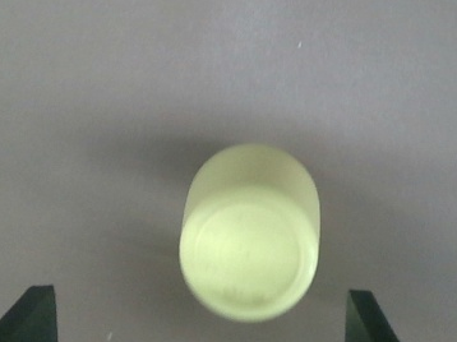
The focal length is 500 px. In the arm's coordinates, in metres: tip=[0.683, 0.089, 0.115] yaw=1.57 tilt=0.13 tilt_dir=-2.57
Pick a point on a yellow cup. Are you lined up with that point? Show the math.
Yellow cup: at (250, 234)
Going straight down, the gripper lands at: (216, 269)
Offset right in the picture ≈ 0.014 m
Offset up in the picture ≈ 0.015 m
Picture right, in the arm's axes = (cos(yaw), sin(yaw)) = (cos(1.57), sin(1.57)) = (0.001, 1.000)
Picture up, in the arm's axes = (-sin(yaw), cos(yaw)) = (-1.000, 0.001)
Move = offset right × picture right + offset up × picture up = 0.014 × (0.001, 1.000) + 0.015 × (-1.000, 0.001) = (-0.015, 0.014) m
New position = tip + move = (0.683, 0.089) + (-0.015, 0.014) = (0.668, 0.103) m
Distance to move = √((-0.015)² + 0.014²) = 0.021 m
Lined up (within 0.02 m)? 0.021 ≥ 0.02, so no
